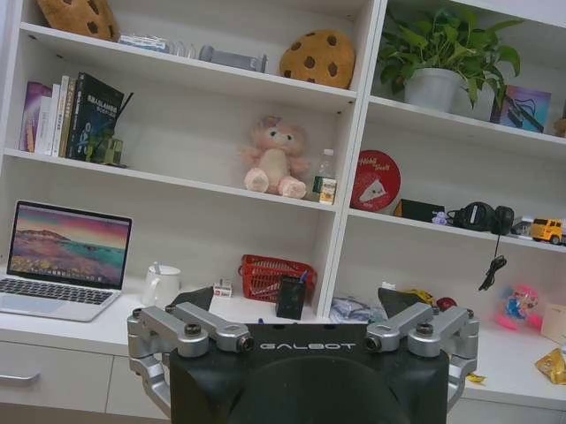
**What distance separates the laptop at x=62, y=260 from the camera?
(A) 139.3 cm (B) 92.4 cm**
B

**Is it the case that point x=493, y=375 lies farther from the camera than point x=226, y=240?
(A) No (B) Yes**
A

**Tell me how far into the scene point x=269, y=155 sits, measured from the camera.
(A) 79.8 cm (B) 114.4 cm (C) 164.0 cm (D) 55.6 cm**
B

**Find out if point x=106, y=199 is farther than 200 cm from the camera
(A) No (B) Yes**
A

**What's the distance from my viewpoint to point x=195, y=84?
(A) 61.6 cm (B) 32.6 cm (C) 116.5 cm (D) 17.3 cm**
C

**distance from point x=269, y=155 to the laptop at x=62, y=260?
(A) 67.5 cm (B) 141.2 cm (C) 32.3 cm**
A

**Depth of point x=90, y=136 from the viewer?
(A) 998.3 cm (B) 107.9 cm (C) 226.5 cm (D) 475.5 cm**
B

